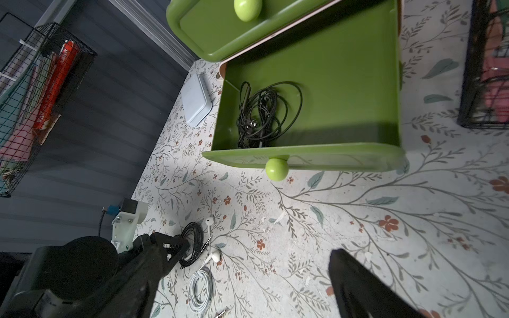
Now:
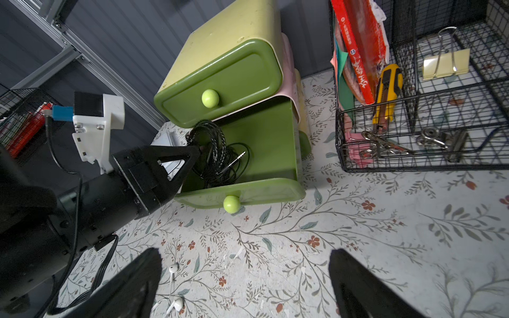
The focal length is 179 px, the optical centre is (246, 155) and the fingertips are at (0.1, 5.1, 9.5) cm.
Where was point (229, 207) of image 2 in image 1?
[272, 173]
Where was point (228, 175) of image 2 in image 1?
[270, 128]
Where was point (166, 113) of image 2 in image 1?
[186, 40]
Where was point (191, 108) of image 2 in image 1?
[221, 28]
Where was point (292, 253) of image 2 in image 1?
[352, 232]
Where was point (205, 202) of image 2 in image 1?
[240, 161]
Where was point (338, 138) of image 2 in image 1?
[474, 69]
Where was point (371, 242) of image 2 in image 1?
[500, 243]
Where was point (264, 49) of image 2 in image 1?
out of view
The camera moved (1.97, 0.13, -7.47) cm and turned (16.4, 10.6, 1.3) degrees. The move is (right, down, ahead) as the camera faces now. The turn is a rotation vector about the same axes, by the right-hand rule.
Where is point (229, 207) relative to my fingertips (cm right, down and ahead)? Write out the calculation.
In image 1: (272, 173)
Lens distortion: small, but non-square pixels can throw off triangulation
Depth: about 24.4 cm
Right of the camera: about -2.4 cm
Down from the camera: about 6.6 cm
Offset = (right, down, depth) - fingertips = (-2.4, 6.6, 24.4) - (0.1, 5.1, 9.5) = (-2.5, 1.5, 14.9) cm
If I closed now, would that point be between the fingertips? no
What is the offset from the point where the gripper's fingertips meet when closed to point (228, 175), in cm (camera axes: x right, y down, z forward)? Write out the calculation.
In image 1: (270, 128)
Lens distortion: small
Corrected for the turn = (270, 128) rotated by (-16.4, -10.6, -1.3) degrees = (236, 180)
Shift in x = 236 - 228 = 8 px, too small to triangulate
Depth: about 30.9 cm
Right of the camera: about -3.2 cm
Down from the camera: about 3.2 cm
Offset = (right, down, depth) - fingertips = (-3.2, 3.2, 30.9) - (0.1, 5.1, 9.5) = (-3.3, -1.9, 21.4) cm
If I closed now, would that point be between the fingertips? no
